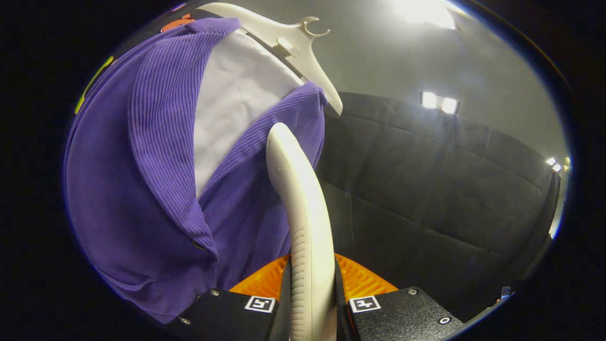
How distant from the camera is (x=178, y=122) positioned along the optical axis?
10.9cm

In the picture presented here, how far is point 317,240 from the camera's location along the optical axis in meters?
0.10

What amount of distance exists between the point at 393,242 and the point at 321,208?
1.812 ft

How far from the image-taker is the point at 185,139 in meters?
0.12

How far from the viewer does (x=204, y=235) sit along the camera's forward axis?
13.7 cm

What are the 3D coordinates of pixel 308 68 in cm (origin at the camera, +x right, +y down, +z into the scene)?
(0.6, -18.9, 23.4)

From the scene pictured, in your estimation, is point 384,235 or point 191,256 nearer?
point 191,256

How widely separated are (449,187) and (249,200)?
0.67 m

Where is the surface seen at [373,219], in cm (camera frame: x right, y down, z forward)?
(25.7, 20.6, 57.7)

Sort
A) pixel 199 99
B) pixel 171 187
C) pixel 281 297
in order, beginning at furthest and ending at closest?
1. pixel 199 99
2. pixel 171 187
3. pixel 281 297

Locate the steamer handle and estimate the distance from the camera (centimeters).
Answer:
(305, 221), 11.3 centimeters

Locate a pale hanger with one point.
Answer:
[297, 47]

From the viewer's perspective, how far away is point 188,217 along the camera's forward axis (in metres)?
0.12

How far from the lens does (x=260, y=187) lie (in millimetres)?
193

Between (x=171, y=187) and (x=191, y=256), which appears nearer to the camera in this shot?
(x=171, y=187)

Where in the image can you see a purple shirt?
(144, 195)

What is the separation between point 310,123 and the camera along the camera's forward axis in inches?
8.88

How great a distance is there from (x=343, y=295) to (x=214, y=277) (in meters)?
0.18

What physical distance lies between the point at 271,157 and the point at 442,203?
63.3cm

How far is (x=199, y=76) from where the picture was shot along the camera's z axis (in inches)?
4.40
